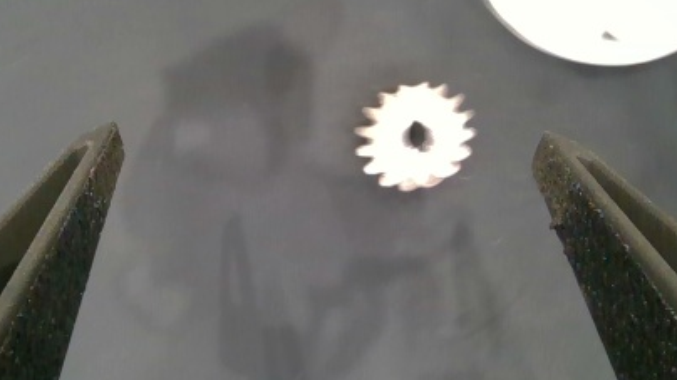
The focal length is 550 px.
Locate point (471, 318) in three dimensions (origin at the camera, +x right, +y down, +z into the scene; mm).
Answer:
(63, 62, 274)

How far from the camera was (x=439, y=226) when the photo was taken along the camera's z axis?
0.259m

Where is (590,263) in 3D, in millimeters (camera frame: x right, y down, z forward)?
(48, 14, 111)

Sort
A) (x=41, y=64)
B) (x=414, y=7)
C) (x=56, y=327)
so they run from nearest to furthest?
(x=56, y=327), (x=41, y=64), (x=414, y=7)

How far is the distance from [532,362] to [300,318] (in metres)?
0.121

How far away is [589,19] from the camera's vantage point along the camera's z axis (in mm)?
242

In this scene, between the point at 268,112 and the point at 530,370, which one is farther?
the point at 530,370

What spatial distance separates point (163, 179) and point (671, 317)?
0.622 ft

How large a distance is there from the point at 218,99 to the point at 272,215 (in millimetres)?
56

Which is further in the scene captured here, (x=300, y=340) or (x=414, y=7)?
(x=300, y=340)

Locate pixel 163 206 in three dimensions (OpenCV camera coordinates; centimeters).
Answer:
(-7.6, 0.7, 23.0)

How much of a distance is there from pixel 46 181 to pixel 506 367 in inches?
9.80

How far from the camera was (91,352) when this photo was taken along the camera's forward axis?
239 millimetres

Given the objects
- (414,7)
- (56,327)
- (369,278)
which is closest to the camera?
(56,327)

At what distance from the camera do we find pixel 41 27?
20.2cm

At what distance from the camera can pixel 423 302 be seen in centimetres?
26.7

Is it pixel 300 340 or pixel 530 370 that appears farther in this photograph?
pixel 530 370

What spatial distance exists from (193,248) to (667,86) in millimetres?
231

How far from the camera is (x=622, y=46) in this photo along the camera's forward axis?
24.7 cm

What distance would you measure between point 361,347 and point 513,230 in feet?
0.299

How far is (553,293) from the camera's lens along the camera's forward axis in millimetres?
280

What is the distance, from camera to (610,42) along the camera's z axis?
24.6 centimetres

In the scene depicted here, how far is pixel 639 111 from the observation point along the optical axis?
26.6 centimetres
